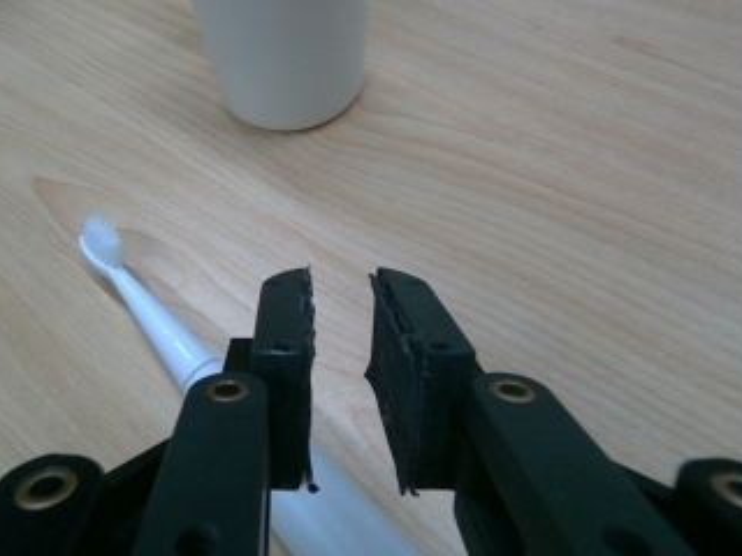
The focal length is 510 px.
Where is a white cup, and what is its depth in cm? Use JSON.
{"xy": [284, 45], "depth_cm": 19.1}
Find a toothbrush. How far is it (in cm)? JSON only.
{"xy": [330, 522], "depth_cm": 14.0}
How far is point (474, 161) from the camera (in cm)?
21.2
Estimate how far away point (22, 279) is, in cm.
20.6
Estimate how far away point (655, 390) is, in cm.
15.7
